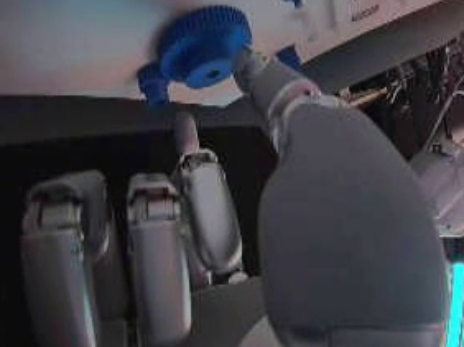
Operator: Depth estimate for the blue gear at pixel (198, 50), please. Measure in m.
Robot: roughly 0.12 m
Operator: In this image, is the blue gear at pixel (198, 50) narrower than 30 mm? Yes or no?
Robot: no
